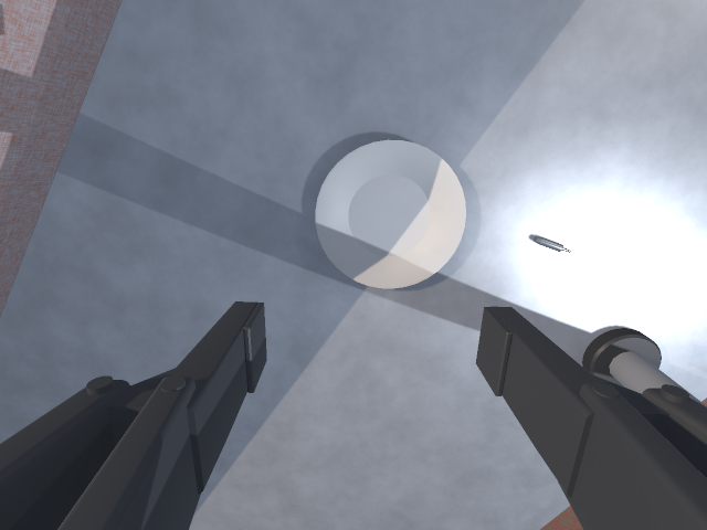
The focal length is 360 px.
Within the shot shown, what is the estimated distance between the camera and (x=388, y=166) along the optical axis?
407 millimetres

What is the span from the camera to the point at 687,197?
414 mm

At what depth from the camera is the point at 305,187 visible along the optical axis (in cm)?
42.6

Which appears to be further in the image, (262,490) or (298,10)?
(262,490)

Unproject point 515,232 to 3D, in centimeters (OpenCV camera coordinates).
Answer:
(19.8, -4.0, 43.5)

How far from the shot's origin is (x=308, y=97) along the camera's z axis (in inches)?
15.52

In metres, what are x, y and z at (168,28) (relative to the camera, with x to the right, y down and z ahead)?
(-0.196, -0.251, 0.377)

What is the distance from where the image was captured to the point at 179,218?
0.44 metres

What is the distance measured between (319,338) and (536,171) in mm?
342

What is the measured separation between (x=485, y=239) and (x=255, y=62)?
1.088 feet

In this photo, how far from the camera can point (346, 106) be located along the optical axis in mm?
396

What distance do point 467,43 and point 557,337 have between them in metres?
0.38

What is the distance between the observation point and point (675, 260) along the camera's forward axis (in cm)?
43.9

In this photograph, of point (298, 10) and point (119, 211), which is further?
point (119, 211)

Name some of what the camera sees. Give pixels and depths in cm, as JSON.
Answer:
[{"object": "plug", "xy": [550, 244], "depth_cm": 42.8}, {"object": "plate", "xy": [390, 214], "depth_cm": 42.9}]

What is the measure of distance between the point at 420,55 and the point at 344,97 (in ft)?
0.30

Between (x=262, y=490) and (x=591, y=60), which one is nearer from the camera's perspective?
(x=591, y=60)

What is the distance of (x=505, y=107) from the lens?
0.39 metres
